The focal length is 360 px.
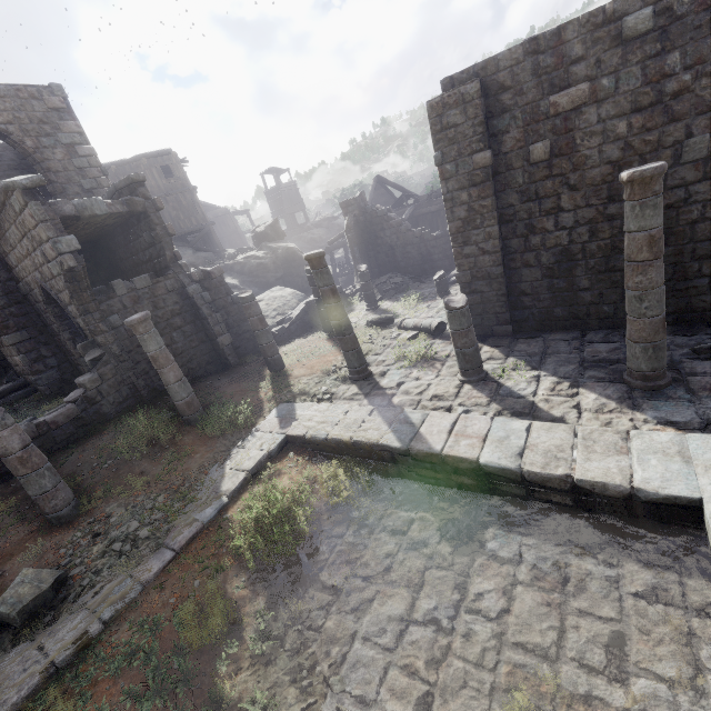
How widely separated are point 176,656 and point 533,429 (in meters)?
6.48

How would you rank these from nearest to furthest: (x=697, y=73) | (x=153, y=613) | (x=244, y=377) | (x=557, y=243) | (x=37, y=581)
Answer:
(x=153, y=613)
(x=37, y=581)
(x=697, y=73)
(x=557, y=243)
(x=244, y=377)

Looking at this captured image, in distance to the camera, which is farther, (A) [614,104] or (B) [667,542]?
(A) [614,104]

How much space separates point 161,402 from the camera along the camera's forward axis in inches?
439

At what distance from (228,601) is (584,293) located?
1038 centimetres

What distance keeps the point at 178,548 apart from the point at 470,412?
6.33 m

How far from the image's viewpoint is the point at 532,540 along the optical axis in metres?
5.11

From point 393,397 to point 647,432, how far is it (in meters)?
5.21

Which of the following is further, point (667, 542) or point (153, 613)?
point (153, 613)

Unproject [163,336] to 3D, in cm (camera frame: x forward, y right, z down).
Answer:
(1216, -656, -67)

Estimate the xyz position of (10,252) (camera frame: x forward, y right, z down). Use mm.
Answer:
(11375, -11037, -3288)

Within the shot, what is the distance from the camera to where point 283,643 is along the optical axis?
4836 mm

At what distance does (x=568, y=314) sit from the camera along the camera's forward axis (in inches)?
387

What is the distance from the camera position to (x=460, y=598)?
470cm

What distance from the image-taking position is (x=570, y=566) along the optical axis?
15.3 feet

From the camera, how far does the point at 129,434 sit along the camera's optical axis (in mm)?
9562

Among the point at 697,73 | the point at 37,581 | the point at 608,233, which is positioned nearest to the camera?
the point at 37,581

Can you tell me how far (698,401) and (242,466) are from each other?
892cm

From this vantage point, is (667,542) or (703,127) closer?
(667,542)

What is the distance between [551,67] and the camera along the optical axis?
7641 millimetres

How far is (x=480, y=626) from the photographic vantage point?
4.36 m

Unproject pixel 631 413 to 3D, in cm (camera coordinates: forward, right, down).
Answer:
(637, 495, 105)

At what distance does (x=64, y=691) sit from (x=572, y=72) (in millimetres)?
13896
